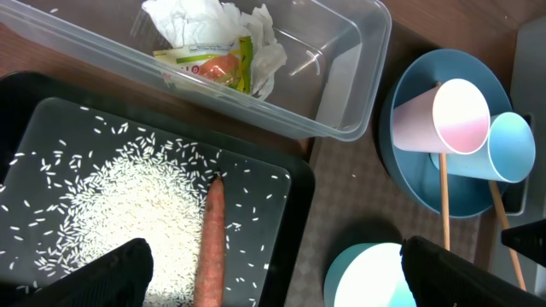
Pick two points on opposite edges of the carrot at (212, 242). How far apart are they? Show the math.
Real size ≈ 2.1 cm
Endpoints: (201, 241), (224, 243)
Size in the image = sqrt((224 - 201)^2 + (243 - 241)^2) = 23 px
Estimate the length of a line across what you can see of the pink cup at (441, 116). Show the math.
Real size ≈ 6.6 cm
Endpoints: (441, 85), (441, 152)
Size in the image = 152 - 85 = 67 px
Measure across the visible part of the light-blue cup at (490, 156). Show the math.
Real size ≈ 6.9 cm
Endpoints: (487, 179), (496, 116)
Size in the image = sqrt((496 - 487)^2 + (179 - 116)^2) = 64 px
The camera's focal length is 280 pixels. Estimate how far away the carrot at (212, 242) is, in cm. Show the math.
Distance from the camera = focal length * real size / size in the image = 280 * 2.1 / 23 = 25.6 cm
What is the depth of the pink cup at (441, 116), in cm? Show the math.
Distance from the camera = focal length * real size / size in the image = 280 * 6.6 / 67 = 27.6 cm
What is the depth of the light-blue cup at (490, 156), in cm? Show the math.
Distance from the camera = focal length * real size / size in the image = 280 * 6.9 / 64 = 30.2 cm
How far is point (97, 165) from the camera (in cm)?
24.9
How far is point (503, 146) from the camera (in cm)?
31.9
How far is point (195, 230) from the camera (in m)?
0.270
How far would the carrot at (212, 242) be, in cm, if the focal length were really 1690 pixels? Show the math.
Distance from the camera = focal length * real size / size in the image = 1690 * 2.1 / 23 = 154.3 cm
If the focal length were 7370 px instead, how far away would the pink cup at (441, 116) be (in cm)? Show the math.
Distance from the camera = focal length * real size / size in the image = 7370 * 6.6 / 67 = 726.0 cm
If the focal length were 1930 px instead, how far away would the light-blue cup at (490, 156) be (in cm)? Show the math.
Distance from the camera = focal length * real size / size in the image = 1930 * 6.9 / 64 = 208.1 cm
